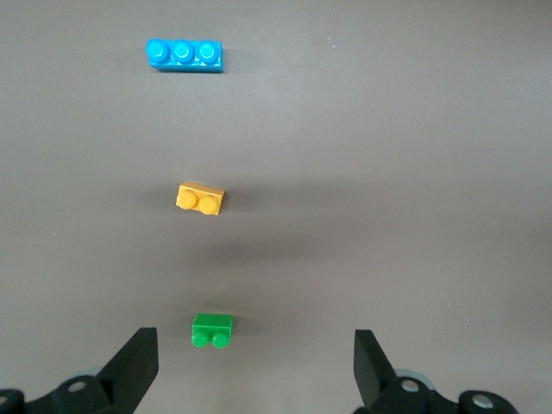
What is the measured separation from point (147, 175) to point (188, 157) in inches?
2.74

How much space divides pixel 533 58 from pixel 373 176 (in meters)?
0.297

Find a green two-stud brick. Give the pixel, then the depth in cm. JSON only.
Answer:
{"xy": [211, 331], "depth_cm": 53.6}

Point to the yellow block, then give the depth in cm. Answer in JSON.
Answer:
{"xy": [201, 199], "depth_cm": 47.5}

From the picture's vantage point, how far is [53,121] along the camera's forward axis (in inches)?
18.92

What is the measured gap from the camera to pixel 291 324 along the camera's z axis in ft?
1.937

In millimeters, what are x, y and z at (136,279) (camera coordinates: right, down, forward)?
(-234, 113, 549)

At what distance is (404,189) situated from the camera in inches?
21.37

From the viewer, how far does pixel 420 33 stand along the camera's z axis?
0.486 m

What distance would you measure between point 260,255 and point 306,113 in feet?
0.780

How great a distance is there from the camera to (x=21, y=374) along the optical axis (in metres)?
0.578

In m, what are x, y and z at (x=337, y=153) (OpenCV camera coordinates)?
(0.092, -0.089, 0.522)

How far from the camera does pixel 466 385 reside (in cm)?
65.0

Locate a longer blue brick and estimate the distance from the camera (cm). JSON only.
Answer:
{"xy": [185, 55], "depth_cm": 43.3}

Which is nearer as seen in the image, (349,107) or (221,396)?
(349,107)

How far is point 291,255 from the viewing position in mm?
558

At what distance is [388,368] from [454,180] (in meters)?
0.508

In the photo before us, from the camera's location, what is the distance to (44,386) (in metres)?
0.588

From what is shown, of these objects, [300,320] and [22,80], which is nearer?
[22,80]

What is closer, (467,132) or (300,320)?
(467,132)
